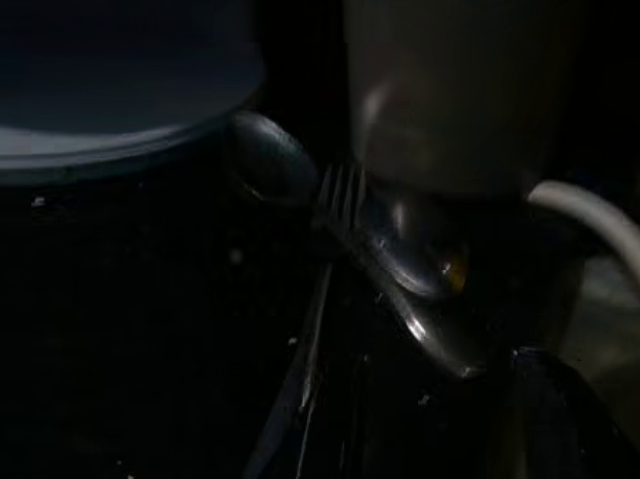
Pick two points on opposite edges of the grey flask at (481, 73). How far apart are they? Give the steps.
Real size ≈ 10.6 cm
Edges: (349, 73), (569, 73)
Apparent size = 569 - 349 = 220 px
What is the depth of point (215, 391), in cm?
17.8
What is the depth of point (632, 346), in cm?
24.2
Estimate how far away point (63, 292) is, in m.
0.204
